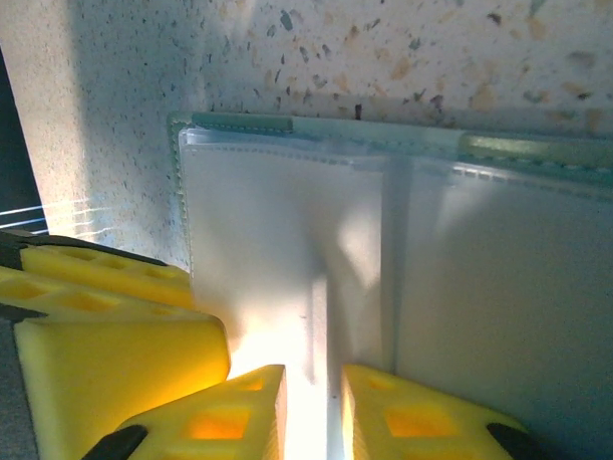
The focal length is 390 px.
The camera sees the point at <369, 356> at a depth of 0.085m.
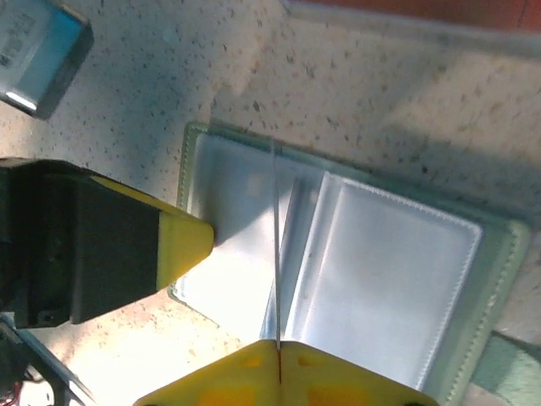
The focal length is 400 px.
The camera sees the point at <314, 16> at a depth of 0.162m.
